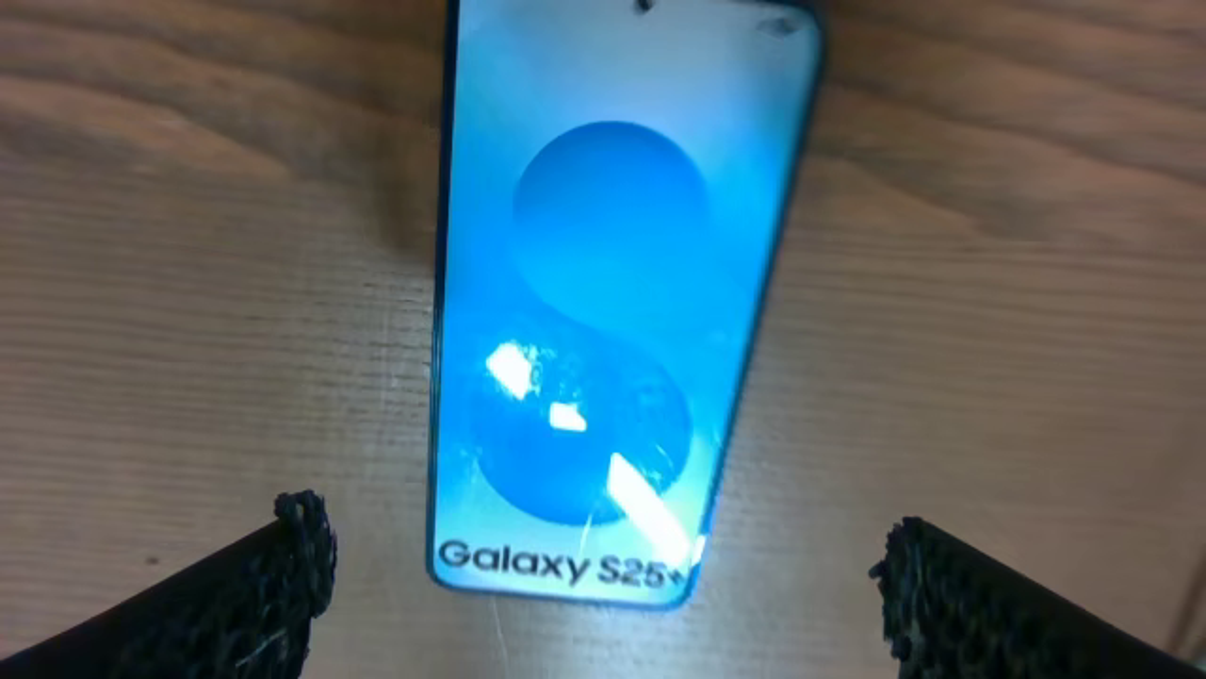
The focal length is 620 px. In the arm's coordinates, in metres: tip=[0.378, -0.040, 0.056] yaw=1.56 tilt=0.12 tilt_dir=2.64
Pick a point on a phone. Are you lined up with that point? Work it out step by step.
Phone: at (630, 104)
Going straight down, the gripper lands at: (590, 400)
Error right in the picture ≈ 0.008 m
Error up in the picture ≈ 0.066 m
Picture right, in the arm's axes = (cos(yaw), sin(yaw)) = (cos(1.56), sin(1.56)) = (0.011, 1.000)
Picture up, in the arm's axes = (-sin(yaw), cos(yaw)) = (-1.000, 0.011)
Move = error right × picture right + error up × picture up = 0.008 × (0.011, 1.000) + 0.066 × (-1.000, 0.011) = (-0.066, 0.009) m
New position = tip + move = (0.378, -0.040) + (-0.066, 0.009) = (0.312, -0.031) m
Length of the move = √((-0.066)² + 0.009²) = 0.067 m
Lined up (within 0.02 m)? 0.067 ≥ 0.02, so no
